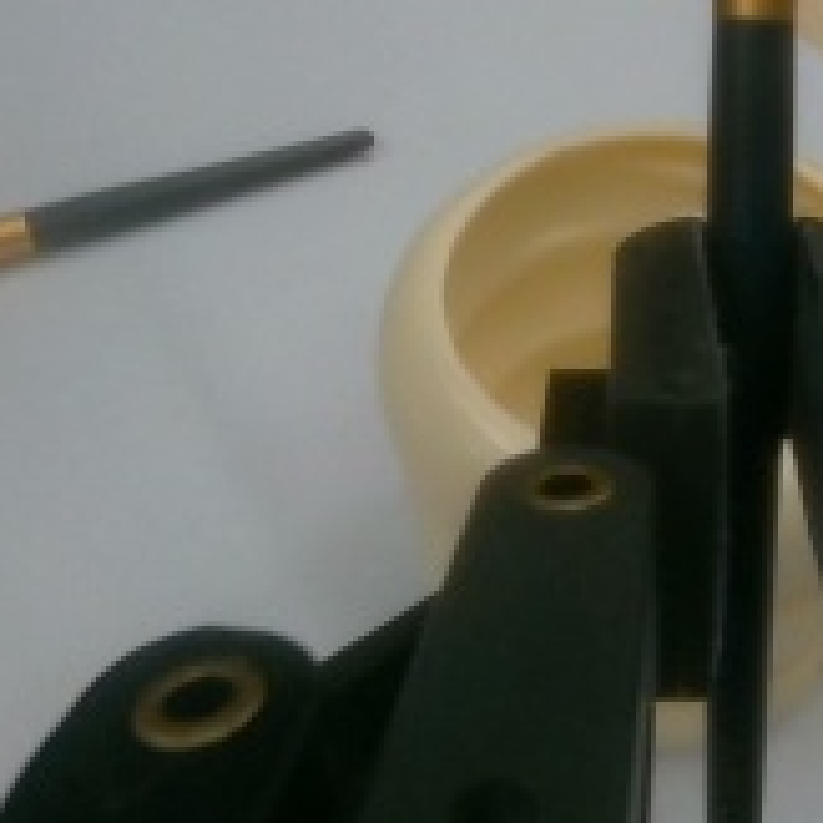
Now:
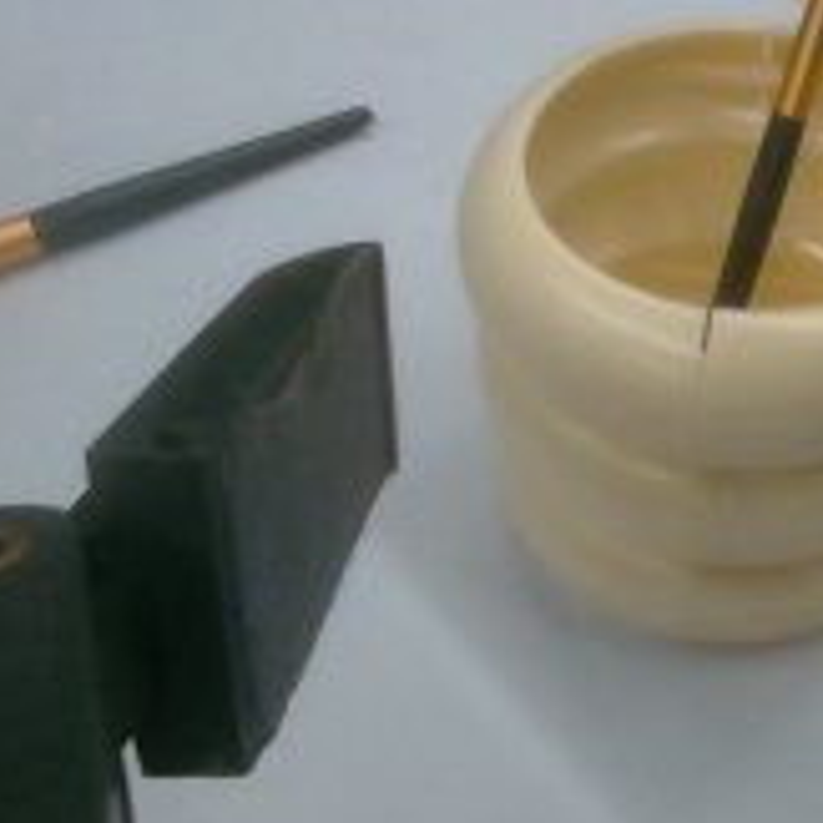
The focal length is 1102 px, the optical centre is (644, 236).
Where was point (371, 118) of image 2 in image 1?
[372, 142]
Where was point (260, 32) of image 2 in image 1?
[282, 38]
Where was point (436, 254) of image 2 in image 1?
hidden
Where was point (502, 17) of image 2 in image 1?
[521, 45]
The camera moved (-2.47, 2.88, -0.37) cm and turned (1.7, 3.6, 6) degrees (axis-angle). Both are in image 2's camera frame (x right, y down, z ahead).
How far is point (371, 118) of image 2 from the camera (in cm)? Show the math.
Same point in image 1: (372, 142)
Lens distortion: small
Without the rotation = (372, 142) rotated by (-1.7, -3.6, -6) degrees = (291, 206)
Disparity in y = 206 − 118 = 88 px
Pixels from centre = 206 − 236 = -30 px
Depth = (focal length × move down − pixels from centre × move ahead) / disparity = (1102 × 2.88 − (-30) × (-0.37)) / 88 = (3173.76 − 11.1) / 88 = 3162.66 / 88 = 35.9 cm
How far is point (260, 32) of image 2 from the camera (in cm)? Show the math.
Same point in image 1: (282, 38)
Lens distortion: small
Without the rotation = (282, 38) rotated by (-1.7, -3.6, -6) degrees = (188, 111)
Disparity in y = 111 − 32 = 79 px
Pixels from centre = 111 − 236 = -125 px
Depth = (focal length × move down − pixels from centre × move ahead) / disparity = (1102 × 2.88 − (-125) × (-0.37)) / 79 = (3173.76 − 46.25) / 79 = 3127.51 / 79 = 39.6 cm
